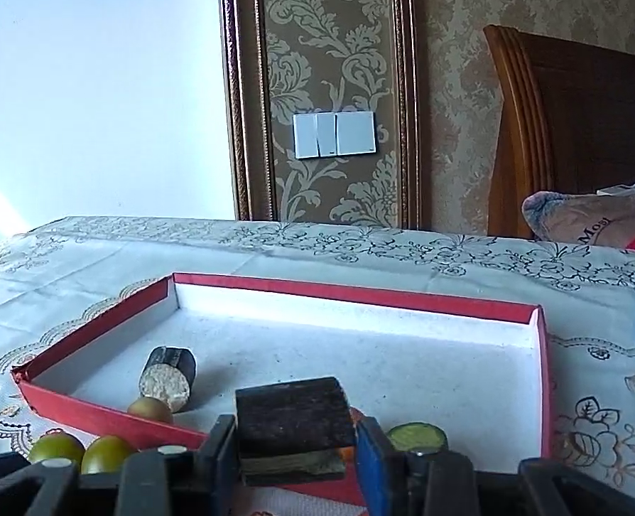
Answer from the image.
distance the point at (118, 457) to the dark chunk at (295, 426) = 15 centimetres.
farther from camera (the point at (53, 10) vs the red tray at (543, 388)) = The point at (53, 10).
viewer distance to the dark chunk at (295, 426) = 13 centimetres.
